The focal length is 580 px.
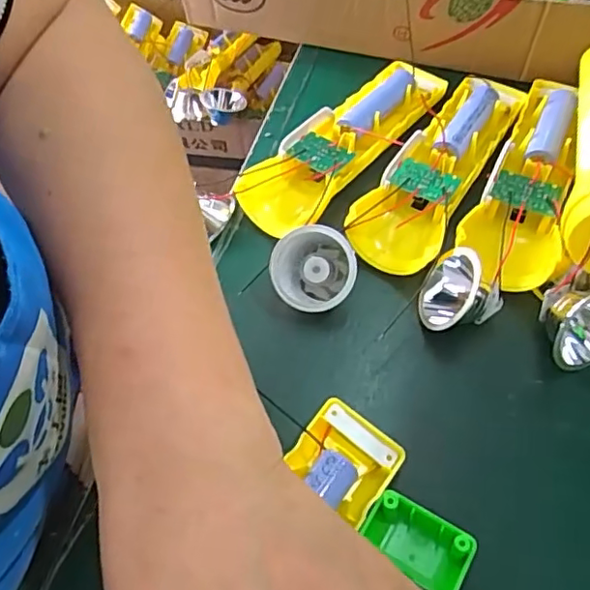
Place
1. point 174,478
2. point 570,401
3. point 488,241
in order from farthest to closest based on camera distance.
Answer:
point 488,241
point 570,401
point 174,478

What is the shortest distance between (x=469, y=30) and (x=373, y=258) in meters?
0.180

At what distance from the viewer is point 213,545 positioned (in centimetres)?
15.4

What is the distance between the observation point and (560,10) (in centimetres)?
35.2

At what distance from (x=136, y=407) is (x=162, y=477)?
0.021m

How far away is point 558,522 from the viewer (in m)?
0.259

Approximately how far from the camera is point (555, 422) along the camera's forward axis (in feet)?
0.922

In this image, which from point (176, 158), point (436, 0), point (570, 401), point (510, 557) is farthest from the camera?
point (436, 0)

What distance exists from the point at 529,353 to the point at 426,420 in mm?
64

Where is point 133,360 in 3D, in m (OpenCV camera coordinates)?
(-0.047, 0.019, 0.169)

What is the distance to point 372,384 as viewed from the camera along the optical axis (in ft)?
0.997

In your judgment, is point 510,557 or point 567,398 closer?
point 510,557

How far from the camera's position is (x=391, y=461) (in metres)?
0.263

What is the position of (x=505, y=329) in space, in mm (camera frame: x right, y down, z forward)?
(110, 18, 308)

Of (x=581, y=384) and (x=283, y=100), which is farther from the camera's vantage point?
(x=283, y=100)

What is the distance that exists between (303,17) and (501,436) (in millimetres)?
314

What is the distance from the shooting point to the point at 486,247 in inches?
13.24

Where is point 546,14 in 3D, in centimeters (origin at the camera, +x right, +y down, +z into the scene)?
(15.5, -17.2, 35.7)

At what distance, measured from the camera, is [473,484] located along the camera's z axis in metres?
0.273

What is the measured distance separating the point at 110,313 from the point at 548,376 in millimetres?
219

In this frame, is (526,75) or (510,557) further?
(526,75)

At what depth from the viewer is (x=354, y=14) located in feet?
1.314

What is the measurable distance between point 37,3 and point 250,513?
19.0 centimetres
